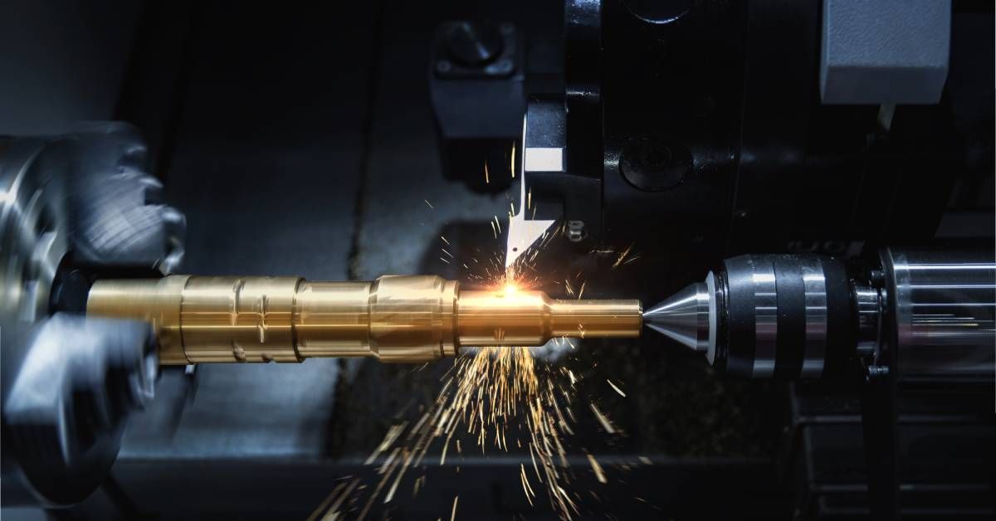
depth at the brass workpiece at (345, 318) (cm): 61.6
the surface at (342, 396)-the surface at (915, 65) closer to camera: surface at (915, 65)
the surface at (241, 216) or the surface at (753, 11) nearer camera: surface at (753, 11)
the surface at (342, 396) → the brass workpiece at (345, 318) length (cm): 17.4
